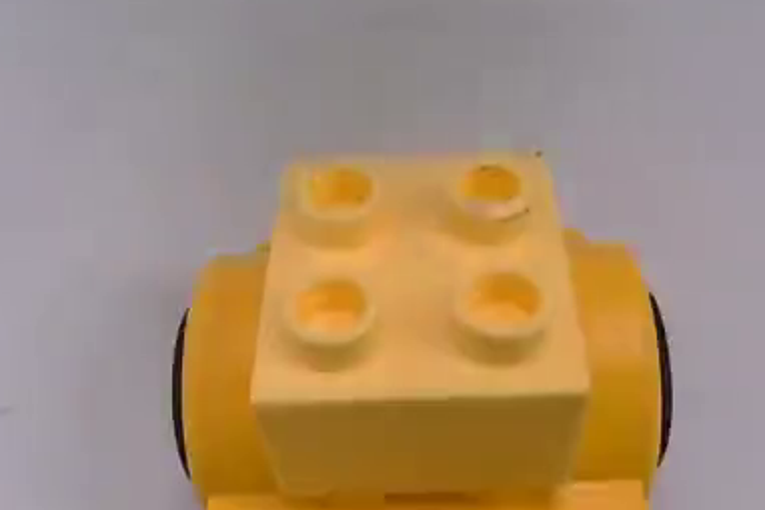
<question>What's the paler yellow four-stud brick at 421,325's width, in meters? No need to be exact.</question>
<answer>0.03 meters</answer>
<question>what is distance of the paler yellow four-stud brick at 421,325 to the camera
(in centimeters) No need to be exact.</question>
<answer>8 centimeters</answer>
